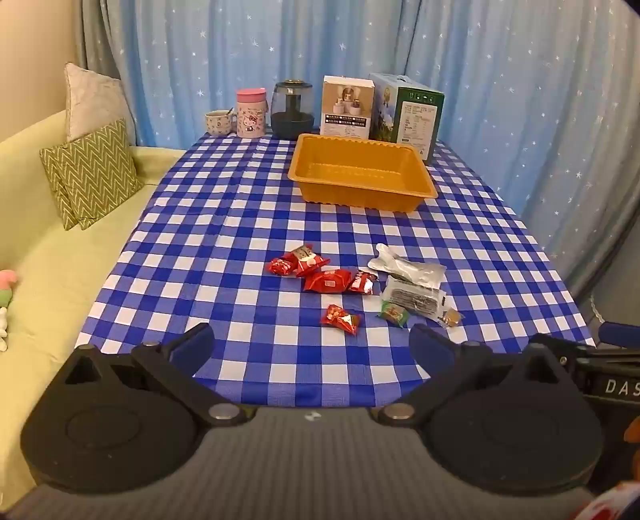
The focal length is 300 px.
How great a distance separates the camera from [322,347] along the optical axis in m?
0.341

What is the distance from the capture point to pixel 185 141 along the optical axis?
1.271 m

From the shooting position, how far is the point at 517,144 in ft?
2.854

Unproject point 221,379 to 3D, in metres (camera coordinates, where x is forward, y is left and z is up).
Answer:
(0.298, 0.100, -0.138)

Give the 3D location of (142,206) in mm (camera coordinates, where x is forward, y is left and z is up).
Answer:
(1118, 723, 200)

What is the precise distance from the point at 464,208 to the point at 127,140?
1.365 meters

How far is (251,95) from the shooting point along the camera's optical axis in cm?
74.1

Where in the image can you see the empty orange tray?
(362,176)

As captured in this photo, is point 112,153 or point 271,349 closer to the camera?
point 271,349

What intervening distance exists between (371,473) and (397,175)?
0.693 m

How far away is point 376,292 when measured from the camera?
40.9cm

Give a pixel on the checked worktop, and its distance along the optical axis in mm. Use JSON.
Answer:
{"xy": [240, 224], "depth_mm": 506}

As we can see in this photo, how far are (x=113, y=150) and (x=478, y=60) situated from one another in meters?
1.467

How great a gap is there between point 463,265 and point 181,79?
129.7 centimetres

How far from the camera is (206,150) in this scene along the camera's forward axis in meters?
0.736

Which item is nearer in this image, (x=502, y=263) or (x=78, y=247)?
(x=502, y=263)

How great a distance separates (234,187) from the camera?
1.944 feet

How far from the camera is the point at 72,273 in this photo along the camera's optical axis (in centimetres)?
80.1

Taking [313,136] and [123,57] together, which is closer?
[313,136]
